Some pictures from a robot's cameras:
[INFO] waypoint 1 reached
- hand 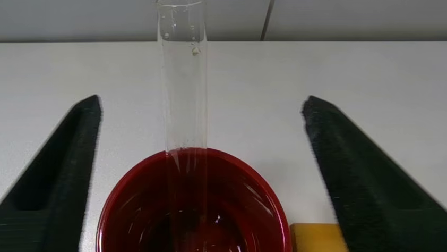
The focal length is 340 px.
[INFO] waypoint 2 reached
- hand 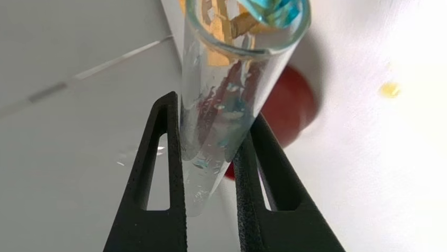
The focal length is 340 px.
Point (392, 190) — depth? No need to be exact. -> 0.30 meters.
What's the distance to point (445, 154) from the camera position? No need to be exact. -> 0.25 meters.
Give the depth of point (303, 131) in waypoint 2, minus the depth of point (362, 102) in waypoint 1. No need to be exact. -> 0.06 meters.
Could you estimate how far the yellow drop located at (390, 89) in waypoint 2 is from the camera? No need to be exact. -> 0.26 meters.
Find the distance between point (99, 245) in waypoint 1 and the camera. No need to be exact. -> 0.14 meters.
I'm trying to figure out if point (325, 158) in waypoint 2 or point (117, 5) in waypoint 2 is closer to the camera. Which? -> Point (325, 158) in waypoint 2.
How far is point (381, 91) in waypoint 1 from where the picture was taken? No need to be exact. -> 0.29 meters.
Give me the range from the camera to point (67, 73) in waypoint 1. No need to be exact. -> 0.28 meters.
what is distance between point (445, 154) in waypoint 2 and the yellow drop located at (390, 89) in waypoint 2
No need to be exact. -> 0.06 meters.
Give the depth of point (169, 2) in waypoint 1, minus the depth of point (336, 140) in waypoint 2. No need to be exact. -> -0.06 meters.
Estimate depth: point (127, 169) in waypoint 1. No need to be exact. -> 0.25 meters.
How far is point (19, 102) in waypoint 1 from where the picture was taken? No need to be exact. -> 0.26 meters.
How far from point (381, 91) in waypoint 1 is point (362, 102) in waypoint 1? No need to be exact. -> 0.02 meters.
